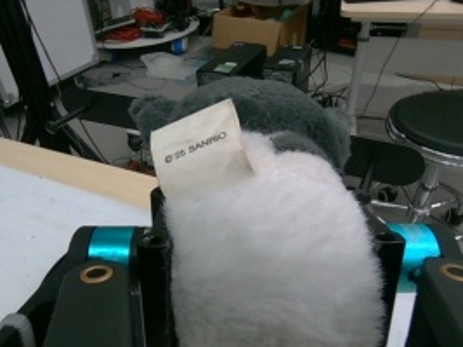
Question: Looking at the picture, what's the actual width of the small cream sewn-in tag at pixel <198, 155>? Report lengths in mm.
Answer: 21 mm

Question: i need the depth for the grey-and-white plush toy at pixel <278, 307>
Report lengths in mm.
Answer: 69 mm

